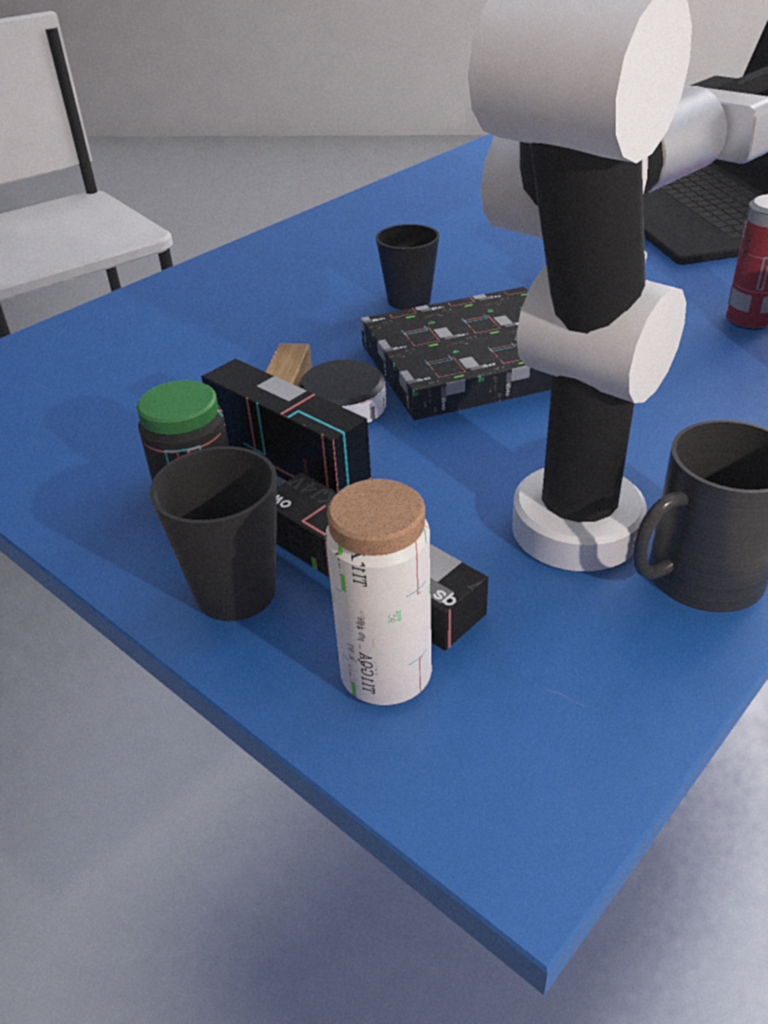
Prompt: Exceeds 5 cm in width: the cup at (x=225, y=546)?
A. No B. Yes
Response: B

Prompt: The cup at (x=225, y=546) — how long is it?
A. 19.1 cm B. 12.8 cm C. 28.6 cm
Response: B

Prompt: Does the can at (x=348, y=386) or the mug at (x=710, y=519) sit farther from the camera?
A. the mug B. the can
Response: B

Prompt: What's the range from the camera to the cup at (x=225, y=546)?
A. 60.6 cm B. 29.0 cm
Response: A

